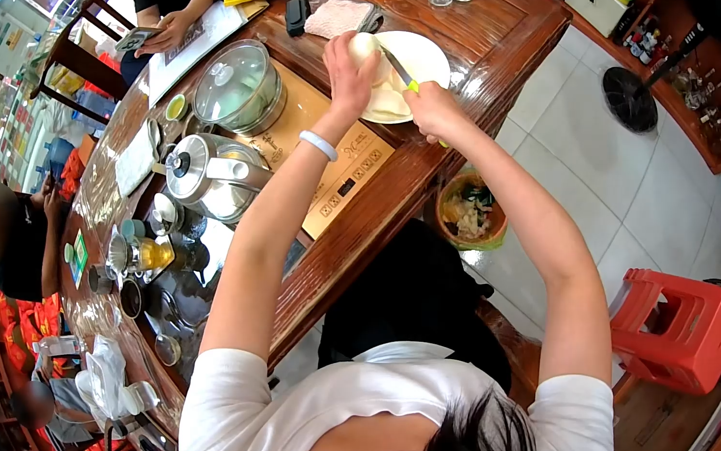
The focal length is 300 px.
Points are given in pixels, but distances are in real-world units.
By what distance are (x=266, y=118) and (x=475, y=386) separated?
20.66 inches

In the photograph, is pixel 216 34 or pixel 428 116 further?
pixel 216 34

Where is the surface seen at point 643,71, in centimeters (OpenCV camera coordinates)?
(131.8, -72.4, 75.8)

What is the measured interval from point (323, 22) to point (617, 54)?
1417 millimetres

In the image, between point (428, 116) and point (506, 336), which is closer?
point (428, 116)

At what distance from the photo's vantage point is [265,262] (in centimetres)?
31.6

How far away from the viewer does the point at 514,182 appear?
0.911 feet

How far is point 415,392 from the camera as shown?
0.791 feet

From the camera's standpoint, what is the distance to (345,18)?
445mm

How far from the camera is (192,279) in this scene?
1.736ft

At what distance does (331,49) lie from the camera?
0.356 meters

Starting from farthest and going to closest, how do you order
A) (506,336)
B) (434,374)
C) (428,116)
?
1. (506,336)
2. (428,116)
3. (434,374)

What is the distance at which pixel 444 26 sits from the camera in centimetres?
42.9

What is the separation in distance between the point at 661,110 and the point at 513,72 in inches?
49.18

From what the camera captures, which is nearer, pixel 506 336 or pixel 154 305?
pixel 506 336

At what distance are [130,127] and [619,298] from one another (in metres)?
1.791

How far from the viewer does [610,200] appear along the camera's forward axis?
886 millimetres

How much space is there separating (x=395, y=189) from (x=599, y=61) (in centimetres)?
134.0

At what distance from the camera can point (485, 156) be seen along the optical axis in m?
0.286

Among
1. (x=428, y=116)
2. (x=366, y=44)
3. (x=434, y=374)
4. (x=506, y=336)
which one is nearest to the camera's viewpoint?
(x=434, y=374)

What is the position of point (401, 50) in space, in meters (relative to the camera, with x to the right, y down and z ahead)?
(0.061, -0.282, 0.417)

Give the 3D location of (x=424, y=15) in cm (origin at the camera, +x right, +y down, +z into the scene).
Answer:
(10.8, -38.6, 43.8)

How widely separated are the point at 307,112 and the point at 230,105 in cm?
15.3
